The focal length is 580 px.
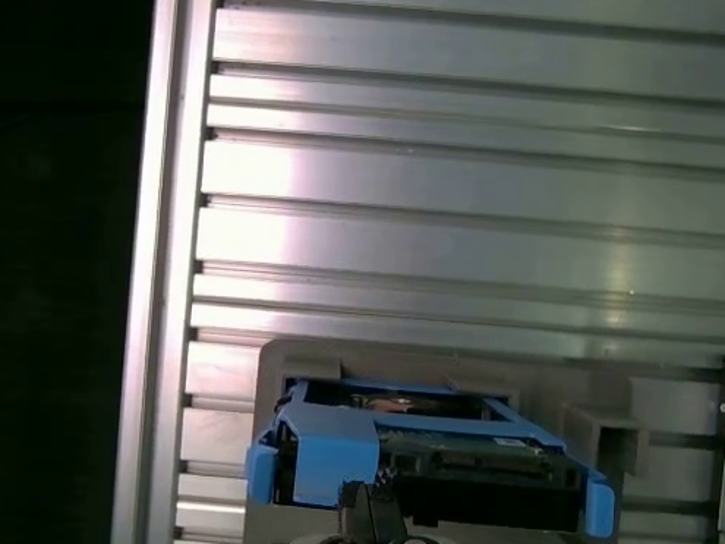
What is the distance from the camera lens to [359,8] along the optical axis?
347mm

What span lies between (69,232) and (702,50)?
1.11 metres

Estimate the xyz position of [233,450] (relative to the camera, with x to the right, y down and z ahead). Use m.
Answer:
(-0.077, 0.106, 0.339)

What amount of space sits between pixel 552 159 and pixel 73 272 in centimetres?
104.2

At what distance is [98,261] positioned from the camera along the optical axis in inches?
44.48

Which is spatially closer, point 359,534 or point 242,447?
point 359,534

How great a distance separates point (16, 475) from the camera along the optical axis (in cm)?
111.5

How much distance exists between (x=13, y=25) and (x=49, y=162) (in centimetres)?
28.8

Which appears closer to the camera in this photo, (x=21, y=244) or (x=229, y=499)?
(x=229, y=499)

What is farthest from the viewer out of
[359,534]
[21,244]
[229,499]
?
[21,244]

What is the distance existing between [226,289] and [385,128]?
135mm

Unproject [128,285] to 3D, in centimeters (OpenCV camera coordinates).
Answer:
(-46.7, 2.6, 113.1)

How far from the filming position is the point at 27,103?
3.711 feet

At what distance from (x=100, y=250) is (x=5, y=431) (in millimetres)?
415

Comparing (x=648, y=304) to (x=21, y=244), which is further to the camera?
(x=21, y=244)

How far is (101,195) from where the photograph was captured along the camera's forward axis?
44.53 inches

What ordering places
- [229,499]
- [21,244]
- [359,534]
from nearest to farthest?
[359,534] < [229,499] < [21,244]

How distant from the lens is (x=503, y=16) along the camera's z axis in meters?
0.35

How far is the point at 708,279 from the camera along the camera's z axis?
1.161 ft

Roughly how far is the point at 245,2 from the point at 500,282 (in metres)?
0.23

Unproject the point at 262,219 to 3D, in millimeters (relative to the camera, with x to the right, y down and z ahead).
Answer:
(-59, -31, 344)

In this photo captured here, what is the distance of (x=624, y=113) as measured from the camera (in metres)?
0.35

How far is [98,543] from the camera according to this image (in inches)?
44.07
